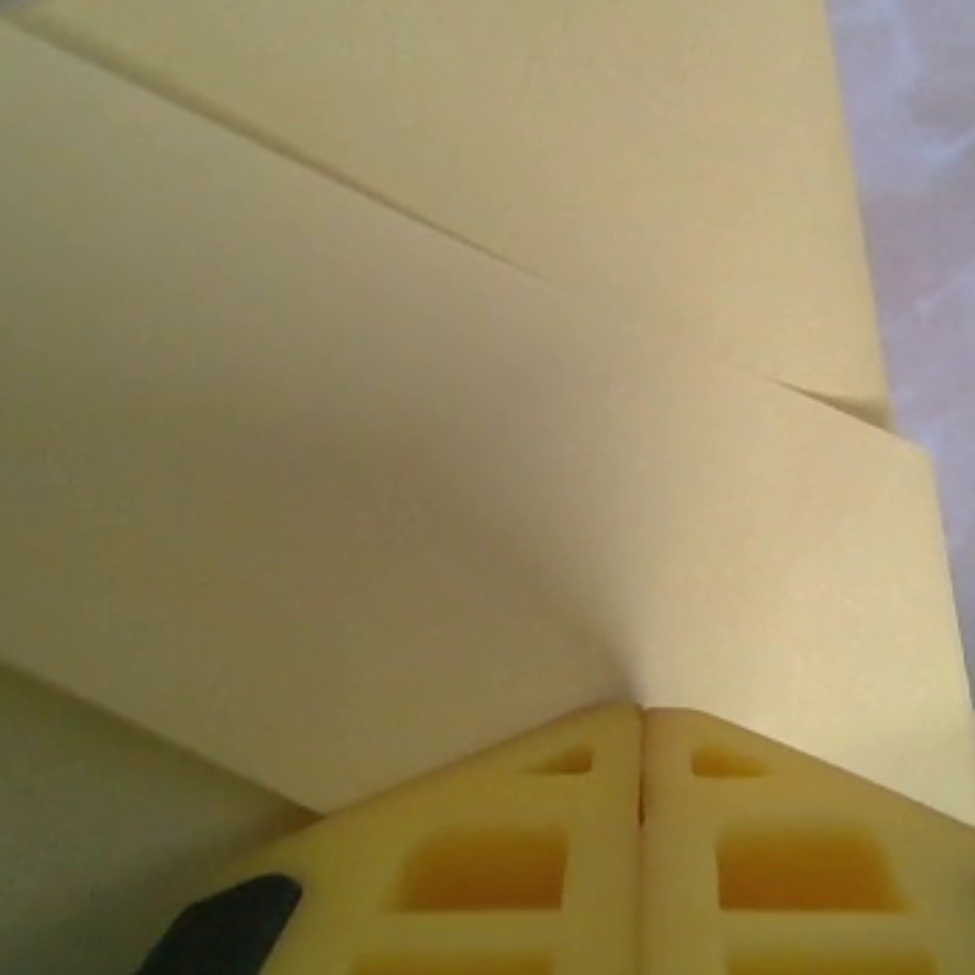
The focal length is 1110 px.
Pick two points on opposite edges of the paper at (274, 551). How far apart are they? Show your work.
Physical span ≈ 3.5 cm
Opposite edges: (184, 744), (425, 228)
Apparent span = √((425 − 184)² + (744 − 228)²) = 570 px
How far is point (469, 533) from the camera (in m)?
0.08
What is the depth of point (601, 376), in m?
0.08
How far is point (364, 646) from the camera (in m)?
0.07
